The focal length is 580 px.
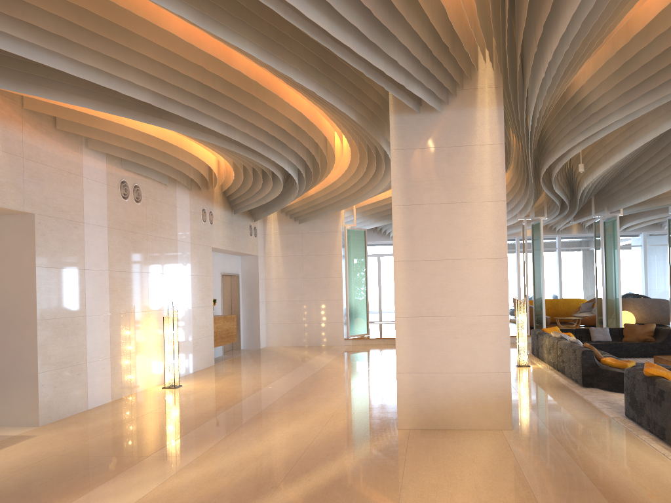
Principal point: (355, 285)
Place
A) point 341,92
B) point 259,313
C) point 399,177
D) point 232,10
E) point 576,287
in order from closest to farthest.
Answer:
point 232,10, point 341,92, point 399,177, point 259,313, point 576,287

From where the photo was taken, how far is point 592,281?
22766 mm

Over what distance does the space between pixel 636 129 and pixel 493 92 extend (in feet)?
9.46

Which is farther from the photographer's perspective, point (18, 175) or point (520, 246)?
point (520, 246)

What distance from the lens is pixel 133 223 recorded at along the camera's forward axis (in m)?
9.45

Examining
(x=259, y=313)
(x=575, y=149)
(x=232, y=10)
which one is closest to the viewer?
(x=232, y=10)

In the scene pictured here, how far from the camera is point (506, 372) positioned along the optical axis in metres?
6.33

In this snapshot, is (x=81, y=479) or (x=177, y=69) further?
(x=177, y=69)

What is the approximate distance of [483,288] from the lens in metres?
6.37

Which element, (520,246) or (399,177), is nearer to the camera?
(399,177)

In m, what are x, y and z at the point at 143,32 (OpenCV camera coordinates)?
(-1.86, -2.21, 5.08)

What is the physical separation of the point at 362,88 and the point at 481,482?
4.21 m

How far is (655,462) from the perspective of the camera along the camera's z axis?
5.07 metres

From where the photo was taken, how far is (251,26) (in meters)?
4.66

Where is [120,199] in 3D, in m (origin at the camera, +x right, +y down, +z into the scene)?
(-3.67, -1.34, 9.09)

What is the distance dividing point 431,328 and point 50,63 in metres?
4.41

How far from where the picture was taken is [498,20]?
19.8 feet

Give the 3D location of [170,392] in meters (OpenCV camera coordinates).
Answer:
(-2.97, 1.72, 9.31)

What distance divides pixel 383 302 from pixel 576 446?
18247 millimetres

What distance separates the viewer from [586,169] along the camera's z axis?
35.2ft

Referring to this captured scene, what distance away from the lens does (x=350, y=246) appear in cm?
1679

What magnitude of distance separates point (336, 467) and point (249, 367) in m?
7.42

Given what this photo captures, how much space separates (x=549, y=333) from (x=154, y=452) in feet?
27.5
